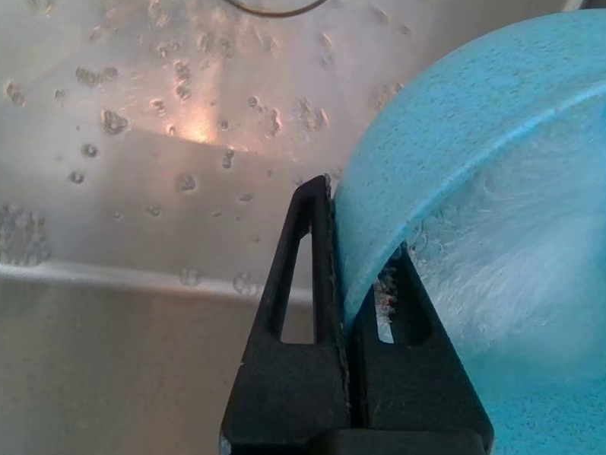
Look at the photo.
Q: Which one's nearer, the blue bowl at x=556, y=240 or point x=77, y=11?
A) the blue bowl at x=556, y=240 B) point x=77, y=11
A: A) the blue bowl at x=556, y=240
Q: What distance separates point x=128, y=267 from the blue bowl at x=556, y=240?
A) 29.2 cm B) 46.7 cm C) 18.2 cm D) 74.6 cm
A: A) 29.2 cm
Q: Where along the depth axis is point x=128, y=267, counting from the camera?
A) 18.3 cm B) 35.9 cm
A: B) 35.9 cm
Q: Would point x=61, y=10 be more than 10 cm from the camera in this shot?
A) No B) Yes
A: B) Yes
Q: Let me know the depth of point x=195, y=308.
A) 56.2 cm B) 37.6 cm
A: B) 37.6 cm
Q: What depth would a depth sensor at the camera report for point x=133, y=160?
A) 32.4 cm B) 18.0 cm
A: A) 32.4 cm
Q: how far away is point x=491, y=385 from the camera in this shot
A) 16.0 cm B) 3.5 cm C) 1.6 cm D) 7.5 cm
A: A) 16.0 cm
